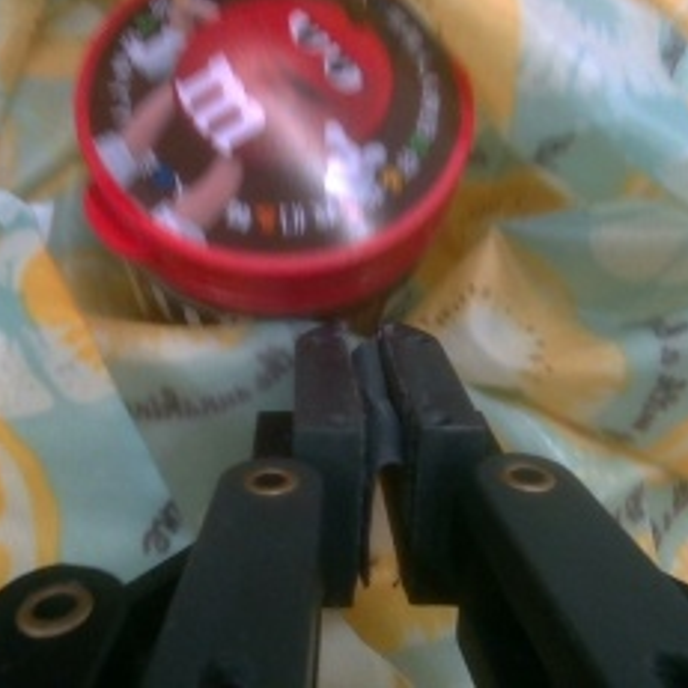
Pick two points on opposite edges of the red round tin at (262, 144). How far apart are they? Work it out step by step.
True size ~ 6.1 cm
Endpoints: (81, 144), (469, 144)
Apparent size = 469 - 81 = 388 px
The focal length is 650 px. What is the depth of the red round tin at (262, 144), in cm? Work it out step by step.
Depth = focal length * true size / apparent size = 650 * 6.1 / 388 = 10.2 cm
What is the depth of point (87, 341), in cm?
10.0
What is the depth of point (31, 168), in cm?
14.8
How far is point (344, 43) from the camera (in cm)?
10.6
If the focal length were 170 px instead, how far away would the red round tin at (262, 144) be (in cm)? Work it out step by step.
Depth = focal length * true size / apparent size = 170 * 6.1 / 388 = 2.7 cm
